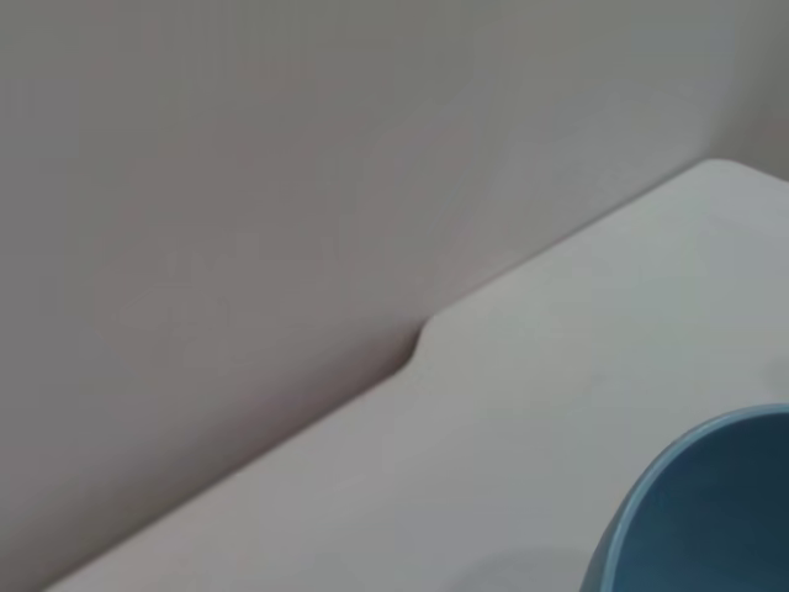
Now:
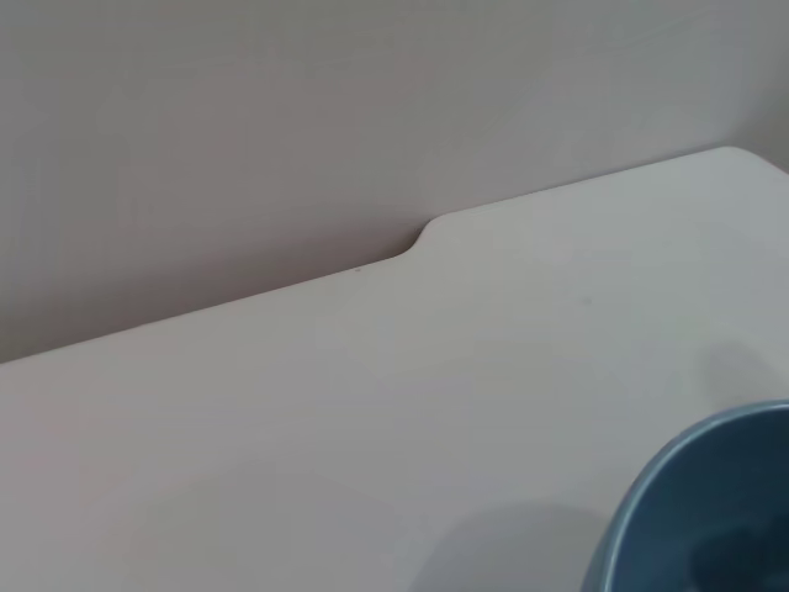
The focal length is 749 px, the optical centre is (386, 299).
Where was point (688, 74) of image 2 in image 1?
[648, 116]
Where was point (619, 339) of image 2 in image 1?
[630, 410]
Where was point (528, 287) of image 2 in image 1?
[531, 372]
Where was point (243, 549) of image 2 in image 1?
out of view
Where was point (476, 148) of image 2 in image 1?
[453, 246]
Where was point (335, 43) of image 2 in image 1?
[293, 208]
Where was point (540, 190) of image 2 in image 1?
[527, 259]
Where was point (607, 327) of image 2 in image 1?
[615, 399]
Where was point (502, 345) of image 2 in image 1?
[515, 445]
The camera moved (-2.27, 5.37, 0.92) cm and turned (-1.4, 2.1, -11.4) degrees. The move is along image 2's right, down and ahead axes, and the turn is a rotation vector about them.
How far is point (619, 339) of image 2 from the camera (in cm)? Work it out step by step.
Same point in image 1: (630, 410)
Lens distortion: small
Without the rotation = (630, 410) rotated by (1.4, -2.1, 11.4) degrees = (575, 433)
Parallax in y = 433 - 339 = 94 px
Pixels from centre = 433 - 299 = 134 px
Depth = (focal length * move down - pixels from centre * move ahead) / parallax = (749 * 5.37 - 134 * 0.92) / 94 = (4022.13 - 123.28) / 94 = 3898.85 / 94 = 41.5 cm
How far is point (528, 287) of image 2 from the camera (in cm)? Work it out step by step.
Same point in image 1: (531, 372)
Lens distortion: small
Without the rotation = (531, 372) rotated by (1.4, -2.1, 11.4) degrees = (487, 378)
Parallax in y = 378 - 287 = 91 px
Pixels from centre = 378 - 299 = 79 px
Depth = (focal length * move down - pixels from centre * move ahead) / parallax = (749 * 5.37 - 79 * 0.92) / 91 = (4022.13 - 72.68) / 91 = 3949.45 / 91 = 43.4 cm
